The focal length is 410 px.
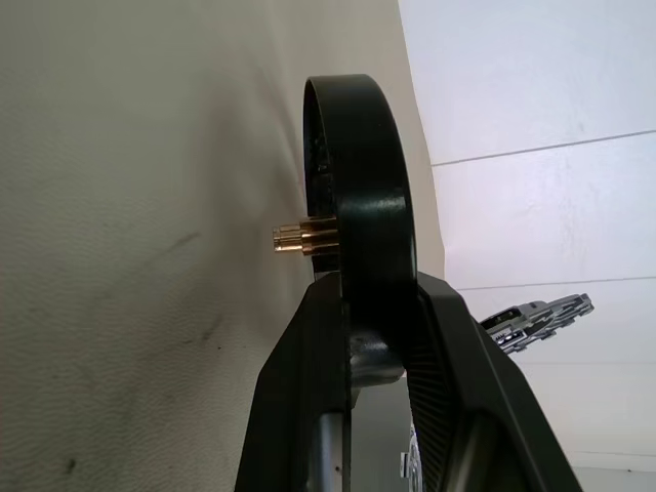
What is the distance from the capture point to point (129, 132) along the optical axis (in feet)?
0.288

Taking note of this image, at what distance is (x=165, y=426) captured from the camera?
86 millimetres

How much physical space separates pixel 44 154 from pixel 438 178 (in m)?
0.651

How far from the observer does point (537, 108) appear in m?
0.578

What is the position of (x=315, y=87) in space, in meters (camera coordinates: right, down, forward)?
(-0.004, -0.039, 0.100)

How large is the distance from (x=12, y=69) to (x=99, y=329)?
46 mm

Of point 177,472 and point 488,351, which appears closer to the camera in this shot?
point 488,351

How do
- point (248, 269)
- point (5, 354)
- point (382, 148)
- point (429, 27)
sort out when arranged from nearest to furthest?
1. point (5, 354)
2. point (382, 148)
3. point (248, 269)
4. point (429, 27)

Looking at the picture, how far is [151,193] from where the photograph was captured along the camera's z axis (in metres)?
0.091

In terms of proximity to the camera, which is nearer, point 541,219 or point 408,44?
point 408,44

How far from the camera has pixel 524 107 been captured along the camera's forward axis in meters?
0.579

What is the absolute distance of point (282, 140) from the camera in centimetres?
15.7

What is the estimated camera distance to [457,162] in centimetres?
65.1

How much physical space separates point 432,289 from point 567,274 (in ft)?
2.732

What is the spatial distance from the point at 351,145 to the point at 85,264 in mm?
55

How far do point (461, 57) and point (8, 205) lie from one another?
1.922 feet

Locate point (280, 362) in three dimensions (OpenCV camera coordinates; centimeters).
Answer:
(-0.9, 1.9, 6.9)

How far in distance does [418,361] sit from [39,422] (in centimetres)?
6.4

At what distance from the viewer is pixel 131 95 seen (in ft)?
0.294

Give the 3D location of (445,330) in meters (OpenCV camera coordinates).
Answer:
(0.019, 0.014, 0.068)

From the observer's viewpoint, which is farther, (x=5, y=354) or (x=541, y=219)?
(x=541, y=219)

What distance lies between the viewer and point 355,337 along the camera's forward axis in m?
0.081

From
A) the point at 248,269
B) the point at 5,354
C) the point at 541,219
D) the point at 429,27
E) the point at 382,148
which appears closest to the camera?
the point at 5,354
